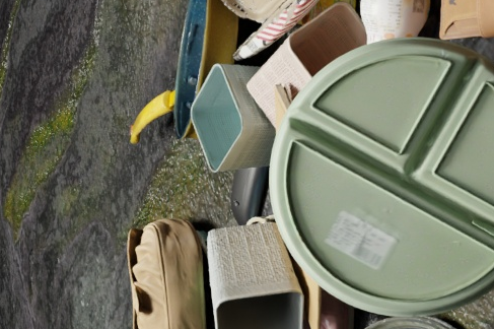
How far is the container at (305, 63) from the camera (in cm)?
92.2
